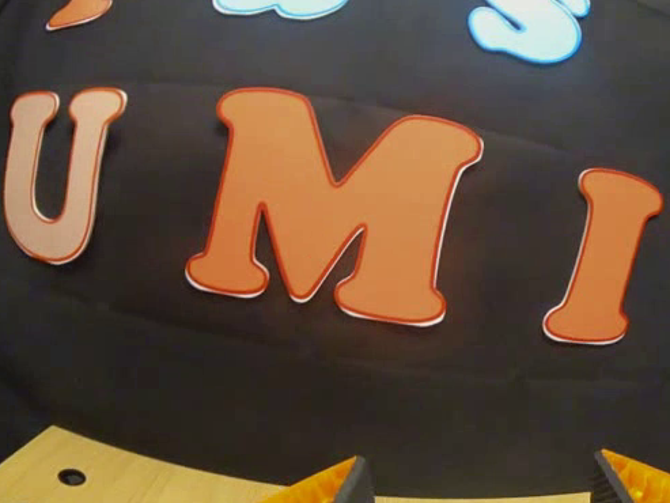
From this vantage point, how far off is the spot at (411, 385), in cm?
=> 59.4 centimetres
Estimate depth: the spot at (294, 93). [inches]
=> 21.8 inches
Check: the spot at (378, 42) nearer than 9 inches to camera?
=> no
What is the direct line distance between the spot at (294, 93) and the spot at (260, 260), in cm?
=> 25.2 centimetres
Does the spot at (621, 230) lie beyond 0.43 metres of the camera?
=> yes
